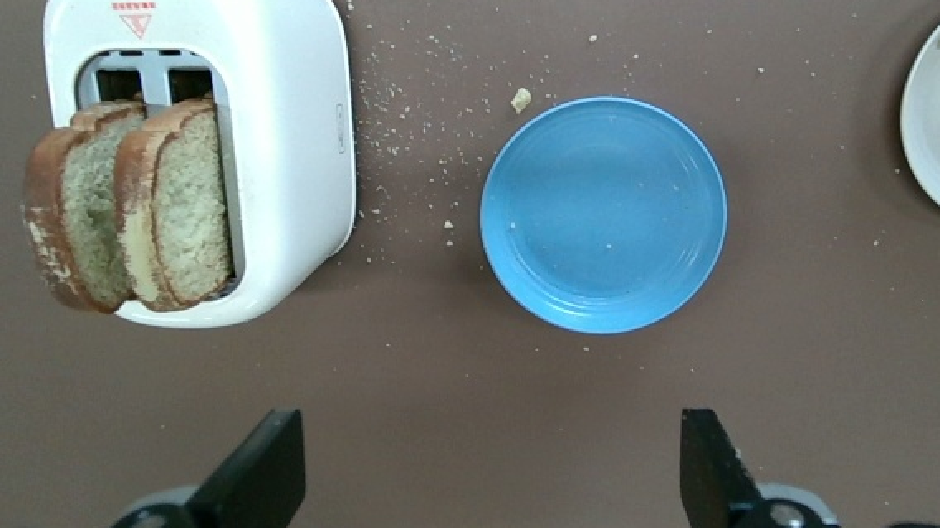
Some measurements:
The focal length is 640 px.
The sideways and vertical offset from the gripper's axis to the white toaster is 19.3 cm to the left and 12.9 cm up.
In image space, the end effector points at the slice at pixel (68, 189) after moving up.
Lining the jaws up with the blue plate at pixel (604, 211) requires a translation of 6.8 cm to the right and 0.5 cm up.
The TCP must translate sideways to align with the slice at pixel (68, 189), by 21.9 cm to the left.
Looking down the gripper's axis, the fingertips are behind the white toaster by 19.9 cm.
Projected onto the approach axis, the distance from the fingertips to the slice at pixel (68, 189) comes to 15.2 cm.
